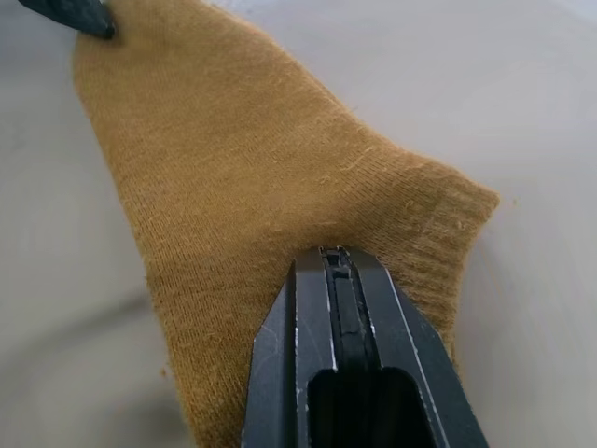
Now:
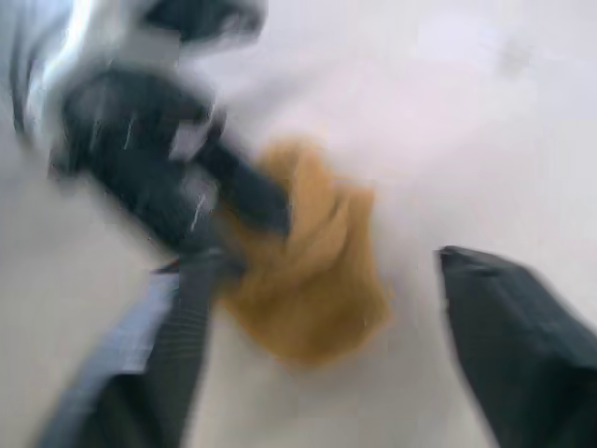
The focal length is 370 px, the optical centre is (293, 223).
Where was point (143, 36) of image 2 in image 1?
out of view
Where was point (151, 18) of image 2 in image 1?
out of view
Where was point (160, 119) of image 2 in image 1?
out of view
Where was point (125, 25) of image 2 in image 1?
out of view
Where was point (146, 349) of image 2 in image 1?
on the gripper
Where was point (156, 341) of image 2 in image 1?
on the gripper
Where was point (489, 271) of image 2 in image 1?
on the gripper
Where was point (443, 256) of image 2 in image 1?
on the gripper
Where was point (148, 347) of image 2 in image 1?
on the gripper
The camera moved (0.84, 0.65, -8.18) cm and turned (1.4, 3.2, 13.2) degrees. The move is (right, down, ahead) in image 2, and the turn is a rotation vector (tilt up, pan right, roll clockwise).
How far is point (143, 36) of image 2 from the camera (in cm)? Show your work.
In image 1: out of view, so can't triangulate
Estimated depth ≈ 14.9 cm
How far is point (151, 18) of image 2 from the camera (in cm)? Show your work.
In image 1: out of view, so can't triangulate
Estimated depth ≈ 14.9 cm
